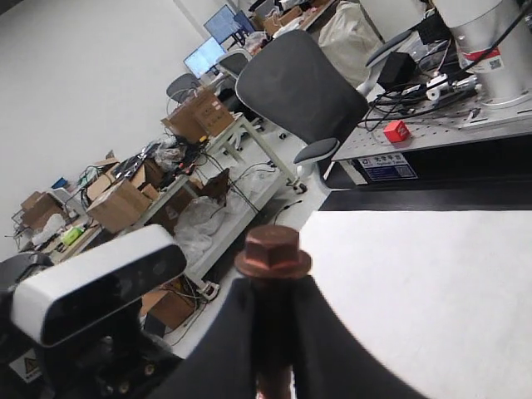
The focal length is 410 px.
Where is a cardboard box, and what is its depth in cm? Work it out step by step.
Pixel: (122, 204)
Opposite edges: (102, 226), (136, 188)
Size in the image = sqrt((136 - 102)^2 + (226 - 188)^2) = 51 px
Real size: about 27.2 cm
Distance from the camera = focal length * real size / size in the image = 410 * 27.2 / 51 = 218.7 cm
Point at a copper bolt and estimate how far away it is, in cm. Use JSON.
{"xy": [272, 255], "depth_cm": 9.8}
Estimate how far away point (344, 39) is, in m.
2.88
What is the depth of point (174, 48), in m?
3.81
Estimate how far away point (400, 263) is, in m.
0.64
